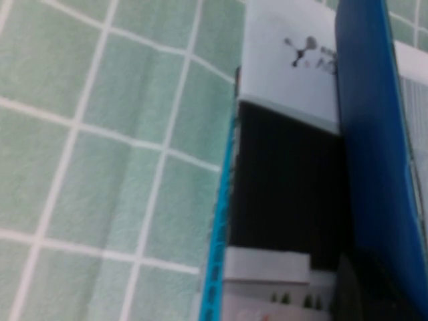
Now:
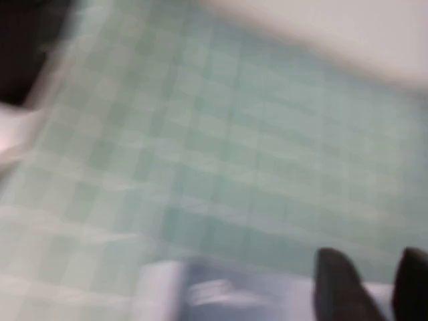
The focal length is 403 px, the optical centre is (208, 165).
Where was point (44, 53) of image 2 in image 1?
out of view
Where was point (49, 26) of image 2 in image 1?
out of view
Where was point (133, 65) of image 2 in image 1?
out of view
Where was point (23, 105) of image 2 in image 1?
out of view
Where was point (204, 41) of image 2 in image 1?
out of view
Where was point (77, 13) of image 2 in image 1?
out of view
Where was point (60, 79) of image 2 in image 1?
out of view
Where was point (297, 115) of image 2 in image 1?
out of view
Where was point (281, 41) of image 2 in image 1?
out of view
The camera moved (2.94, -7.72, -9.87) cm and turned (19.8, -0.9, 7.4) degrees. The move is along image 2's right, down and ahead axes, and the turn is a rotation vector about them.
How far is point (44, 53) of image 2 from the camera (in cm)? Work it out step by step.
Match in image 1: out of view, so can't triangulate
Depth by eye ≈ 34.6 cm
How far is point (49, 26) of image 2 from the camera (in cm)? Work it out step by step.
Match in image 1: out of view, so can't triangulate
Depth by eye ≈ 36.6 cm
